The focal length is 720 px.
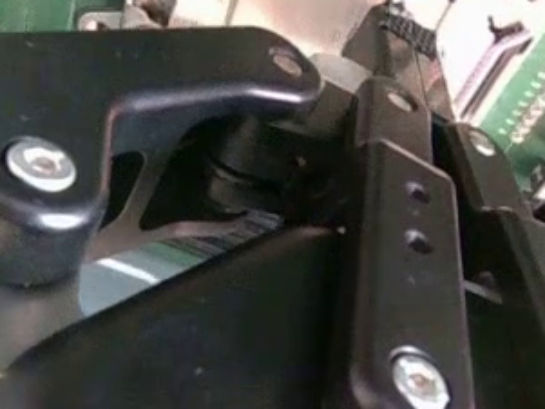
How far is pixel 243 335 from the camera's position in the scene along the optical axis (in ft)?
0.224

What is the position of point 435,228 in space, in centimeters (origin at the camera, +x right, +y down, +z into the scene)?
(2.0, 0.3, 8.6)

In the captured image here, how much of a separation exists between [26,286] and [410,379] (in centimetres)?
3.9

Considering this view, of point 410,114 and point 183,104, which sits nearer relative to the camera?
point 183,104

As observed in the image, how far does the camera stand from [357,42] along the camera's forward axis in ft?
0.493

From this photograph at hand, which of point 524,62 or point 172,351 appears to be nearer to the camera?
point 172,351

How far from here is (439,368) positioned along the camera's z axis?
0.066 metres

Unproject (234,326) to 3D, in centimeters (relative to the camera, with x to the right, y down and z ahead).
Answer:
(-0.4, 1.2, 6.9)

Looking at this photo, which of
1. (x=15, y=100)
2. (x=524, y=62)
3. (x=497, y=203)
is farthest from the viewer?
(x=524, y=62)

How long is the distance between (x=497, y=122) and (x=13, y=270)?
131 mm

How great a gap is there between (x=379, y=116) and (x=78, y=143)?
48 millimetres

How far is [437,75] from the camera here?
0.456ft

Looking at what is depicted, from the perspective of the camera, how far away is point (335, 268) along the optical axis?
0.266 feet

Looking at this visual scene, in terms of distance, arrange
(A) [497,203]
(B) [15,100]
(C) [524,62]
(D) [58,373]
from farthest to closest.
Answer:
(C) [524,62], (A) [497,203], (B) [15,100], (D) [58,373]

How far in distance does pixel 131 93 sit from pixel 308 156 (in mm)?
32

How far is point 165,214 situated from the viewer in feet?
0.372

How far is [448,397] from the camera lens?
6.3cm

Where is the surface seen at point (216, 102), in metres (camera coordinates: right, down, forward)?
(-0.007, -0.013, 0.098)

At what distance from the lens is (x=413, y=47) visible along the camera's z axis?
14.3 centimetres

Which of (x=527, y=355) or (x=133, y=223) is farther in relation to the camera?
(x=133, y=223)

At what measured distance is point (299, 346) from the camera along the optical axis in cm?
6.9

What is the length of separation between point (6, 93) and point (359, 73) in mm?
65

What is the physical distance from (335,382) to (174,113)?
4.5cm
